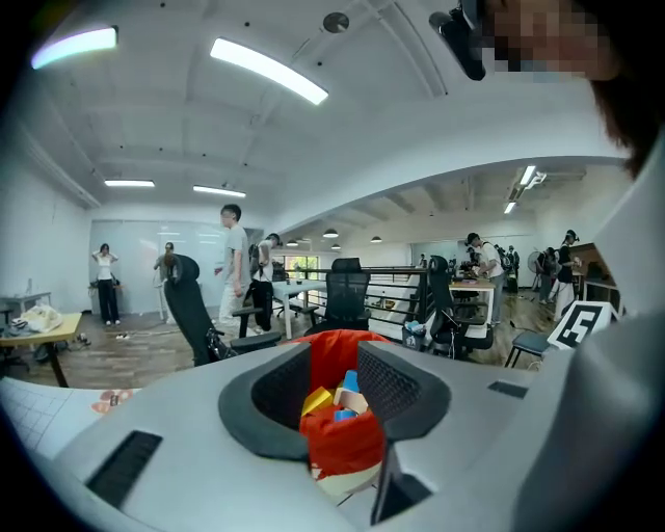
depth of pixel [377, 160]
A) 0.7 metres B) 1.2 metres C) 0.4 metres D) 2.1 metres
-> D)
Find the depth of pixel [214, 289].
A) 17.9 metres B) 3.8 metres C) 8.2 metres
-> B)
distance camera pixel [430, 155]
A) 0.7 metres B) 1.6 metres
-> B)
